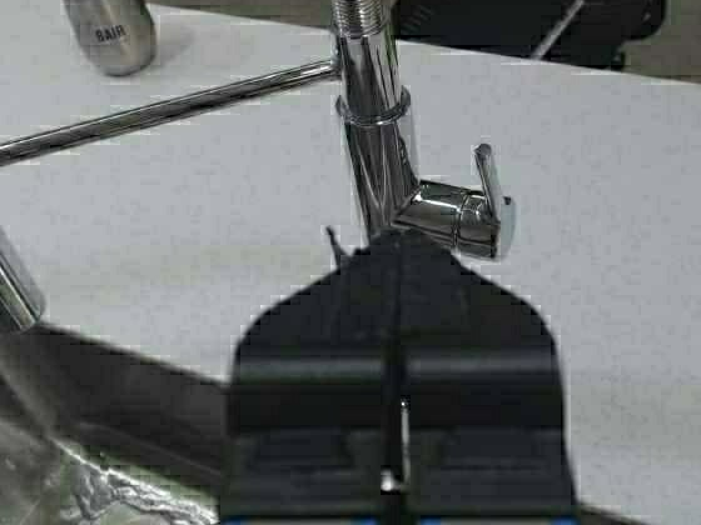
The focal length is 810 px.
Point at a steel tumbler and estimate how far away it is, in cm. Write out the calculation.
Location: (110, 18)
Edge pixels: (74, 34), (144, 3)
Apparent size = sqrt((144 - 74)^2 + (34 - 3)^2) = 77 px
Actual size: about 8.2 cm
Depth = focal length * actual size / apparent size = 810 * 8.2 / 77 = 86.3 cm
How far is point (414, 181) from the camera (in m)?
0.446
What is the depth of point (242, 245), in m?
0.720
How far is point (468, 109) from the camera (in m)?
0.837
